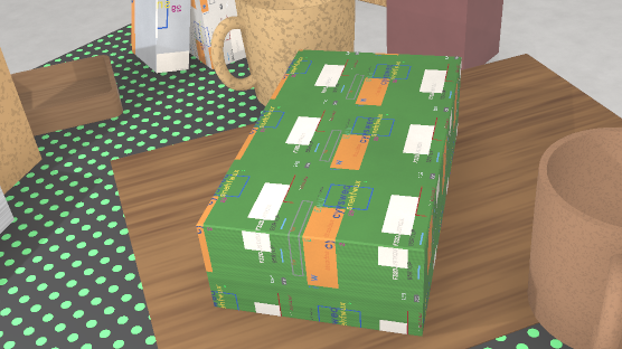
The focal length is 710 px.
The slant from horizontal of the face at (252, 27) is 88 degrees.
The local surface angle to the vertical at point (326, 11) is 1 degree.
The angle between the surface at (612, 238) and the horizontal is 89 degrees.
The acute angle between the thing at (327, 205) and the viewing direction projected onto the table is 18 degrees.
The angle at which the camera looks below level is 36 degrees.
